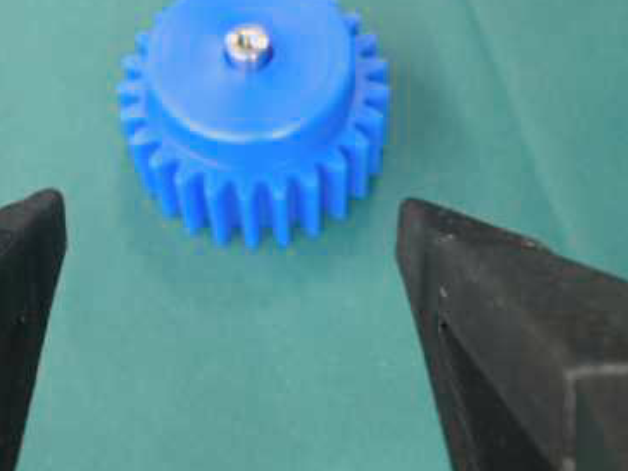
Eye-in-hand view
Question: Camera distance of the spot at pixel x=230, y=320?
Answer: Depth: 12.7in.

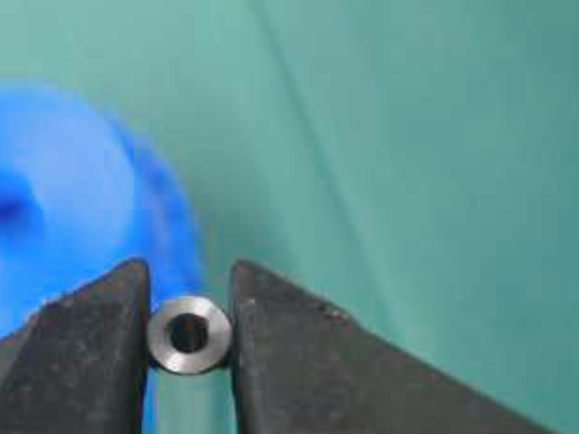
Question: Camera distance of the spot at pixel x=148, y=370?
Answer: Depth: 5.6in.

